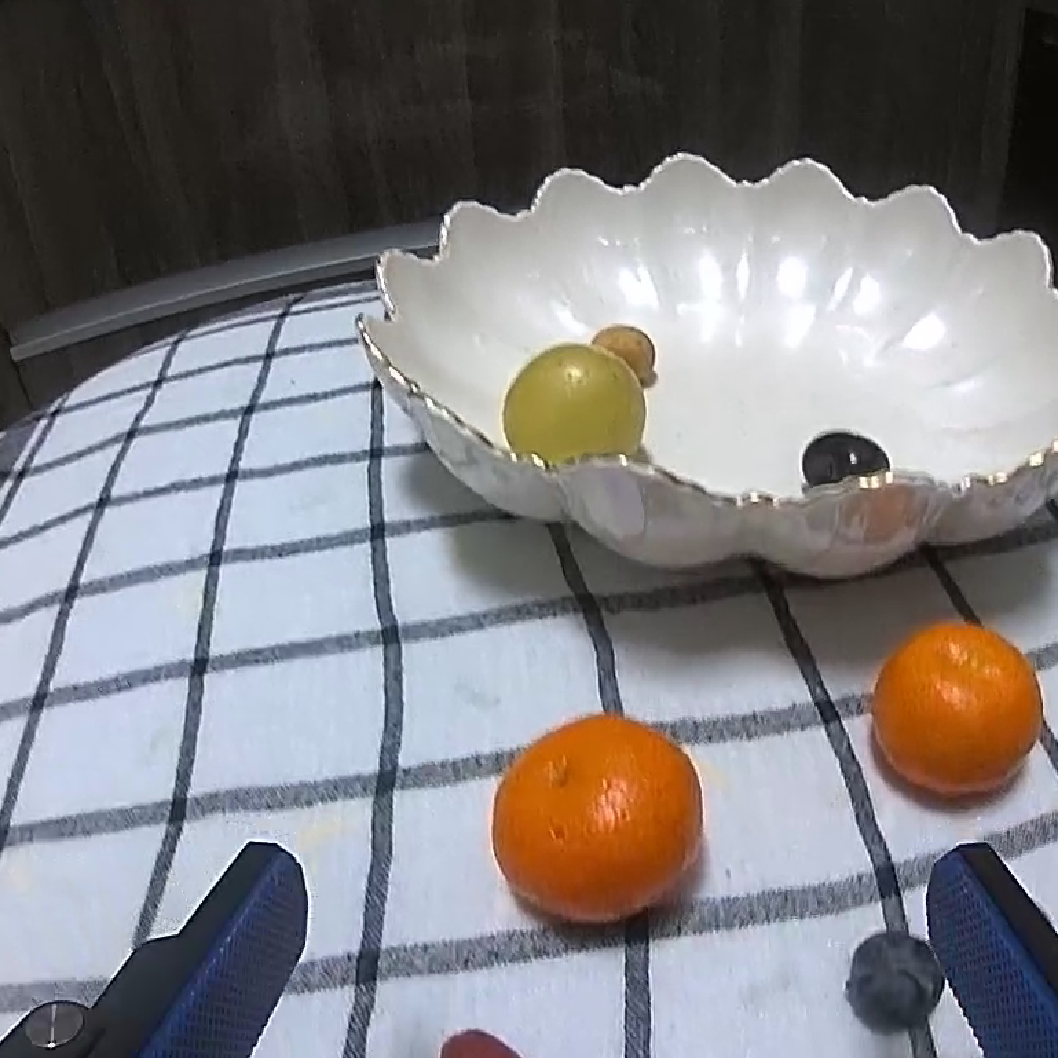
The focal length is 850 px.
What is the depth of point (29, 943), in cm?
17.1
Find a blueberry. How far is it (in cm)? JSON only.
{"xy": [893, 983], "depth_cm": 15.7}
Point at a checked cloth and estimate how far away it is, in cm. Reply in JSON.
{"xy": [212, 648], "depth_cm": 24.7}
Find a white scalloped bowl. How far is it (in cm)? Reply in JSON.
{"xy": [1013, 330], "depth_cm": 31.7}
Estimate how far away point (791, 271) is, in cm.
38.3
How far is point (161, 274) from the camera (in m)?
0.630
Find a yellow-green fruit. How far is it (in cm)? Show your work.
Pixel: (574, 402)
Opposite edges: (504, 403), (644, 403)
Span in pixels = 644 - 504 = 140 px
True span ~ 4.6 cm
Distance from the camera = focal length * true span / span in pixels = 850 * 4.6 / 140 = 27.9 cm
